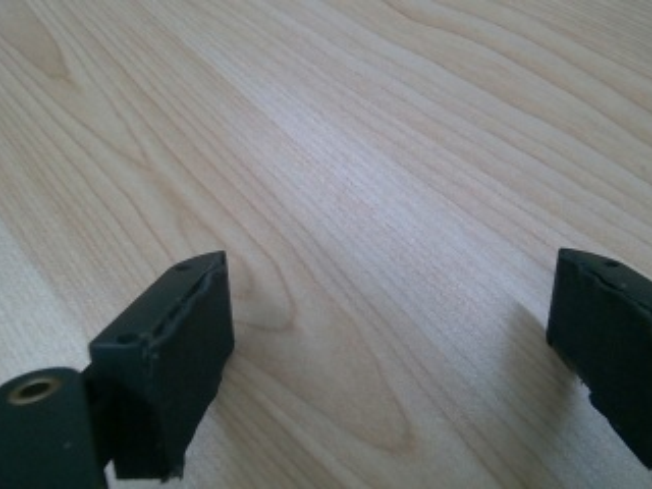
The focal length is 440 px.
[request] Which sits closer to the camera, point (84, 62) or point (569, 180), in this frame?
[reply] point (569, 180)
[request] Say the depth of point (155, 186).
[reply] about 12.8 cm
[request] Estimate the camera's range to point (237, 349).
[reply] about 10.4 cm
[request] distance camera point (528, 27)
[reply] about 15.6 cm
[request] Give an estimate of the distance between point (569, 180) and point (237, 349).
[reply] about 10.1 cm
